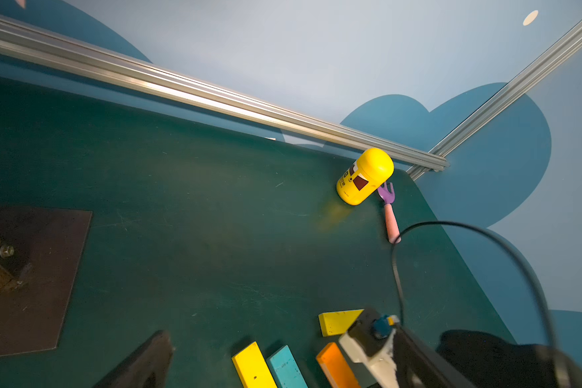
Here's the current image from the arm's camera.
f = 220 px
**Question:** How far does the dark base plate at (35,282) sit to either side of the jaws?
**Answer:** My estimate is 240 mm to the left.

**Question:** How far is the dark base plate at (35,282) beyond where the jaws currently end, along the gripper axis?
**Answer:** Roughly 97 mm ahead of the tips.

